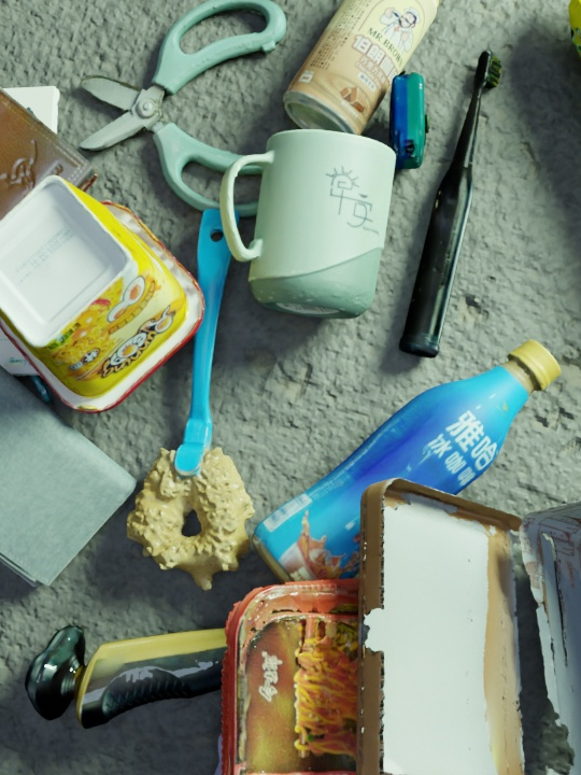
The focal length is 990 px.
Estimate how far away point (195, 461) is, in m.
0.63
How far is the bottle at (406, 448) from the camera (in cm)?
62.4
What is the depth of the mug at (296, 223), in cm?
63.1
